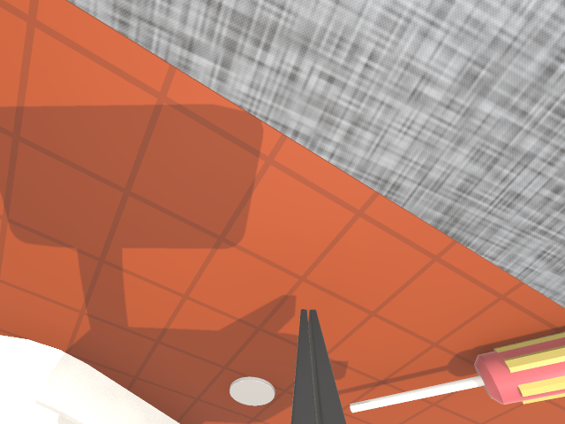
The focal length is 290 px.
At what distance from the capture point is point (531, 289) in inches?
4.41

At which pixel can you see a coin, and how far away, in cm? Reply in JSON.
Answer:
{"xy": [252, 390], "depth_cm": 15.1}

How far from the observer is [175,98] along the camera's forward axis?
83 millimetres

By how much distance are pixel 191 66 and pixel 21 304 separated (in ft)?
0.426

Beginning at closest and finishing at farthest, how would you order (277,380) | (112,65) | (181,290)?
(112,65)
(181,290)
(277,380)

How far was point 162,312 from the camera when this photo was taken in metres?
0.128

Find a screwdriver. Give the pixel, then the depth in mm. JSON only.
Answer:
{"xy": [501, 375], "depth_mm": 117}

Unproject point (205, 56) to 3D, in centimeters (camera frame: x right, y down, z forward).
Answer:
(-2.1, -4.1, 7.8)

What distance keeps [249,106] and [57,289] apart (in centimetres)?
11.3

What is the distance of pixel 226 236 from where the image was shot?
10.6 cm

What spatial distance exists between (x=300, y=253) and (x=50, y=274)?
0.102 m

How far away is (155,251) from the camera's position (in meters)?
0.111

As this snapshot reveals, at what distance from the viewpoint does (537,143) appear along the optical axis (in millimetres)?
86

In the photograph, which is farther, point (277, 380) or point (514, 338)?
point (277, 380)

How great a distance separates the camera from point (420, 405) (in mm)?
155

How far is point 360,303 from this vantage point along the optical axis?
120 millimetres

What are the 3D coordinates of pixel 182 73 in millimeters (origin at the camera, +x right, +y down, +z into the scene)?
(-27, -37, 80)

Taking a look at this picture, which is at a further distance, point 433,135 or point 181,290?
point 181,290

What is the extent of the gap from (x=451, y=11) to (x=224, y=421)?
21.3cm
